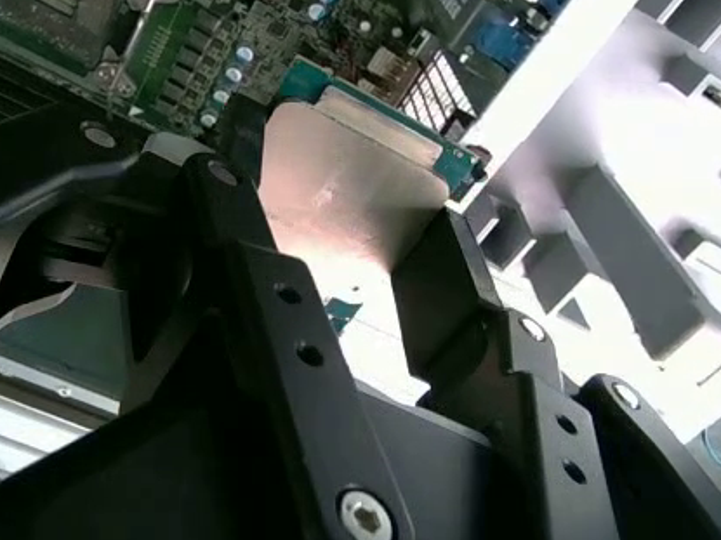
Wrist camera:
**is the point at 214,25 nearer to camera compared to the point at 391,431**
No

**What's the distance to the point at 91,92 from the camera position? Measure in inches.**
13.5 inches

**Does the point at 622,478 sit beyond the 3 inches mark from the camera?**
Yes

